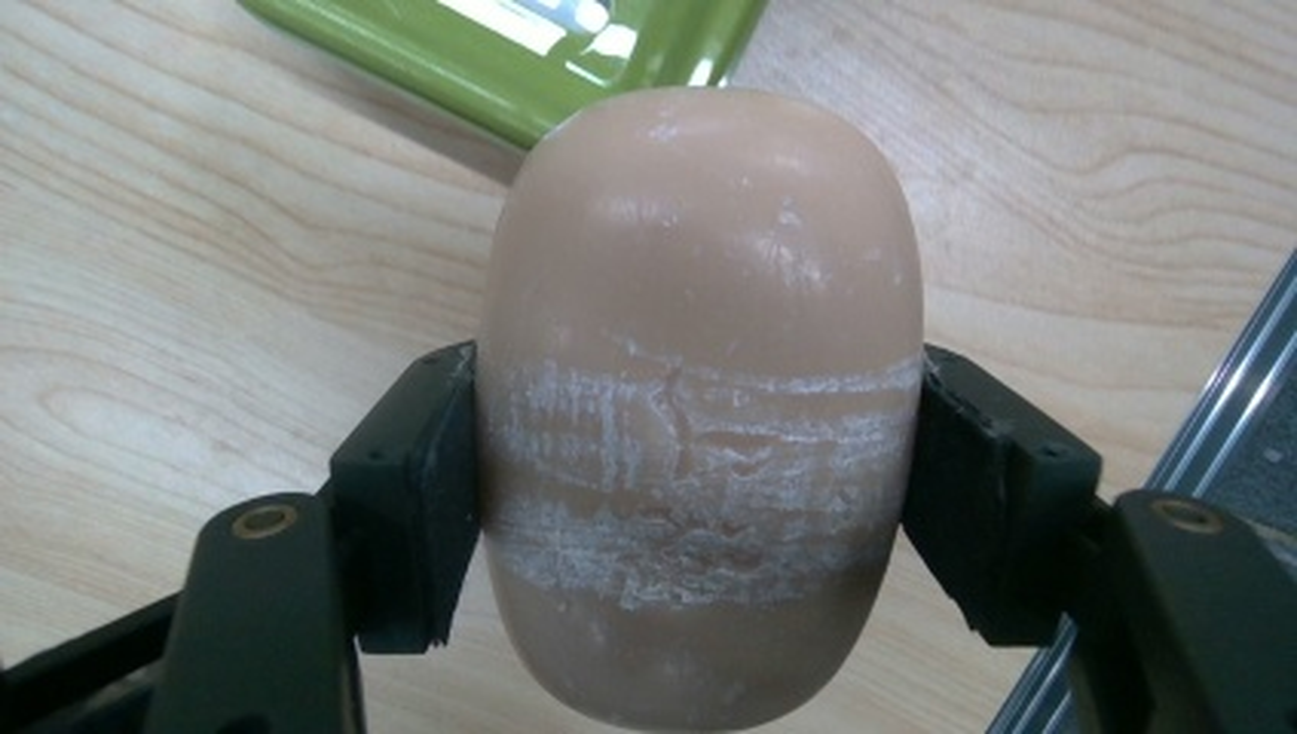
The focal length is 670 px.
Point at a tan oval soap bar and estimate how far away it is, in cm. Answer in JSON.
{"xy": [698, 344], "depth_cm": 6.4}
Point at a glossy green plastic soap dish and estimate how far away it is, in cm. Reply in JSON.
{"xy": [546, 41], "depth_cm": 13.4}
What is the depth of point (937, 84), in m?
0.145
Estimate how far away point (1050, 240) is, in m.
0.153
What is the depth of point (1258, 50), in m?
0.144
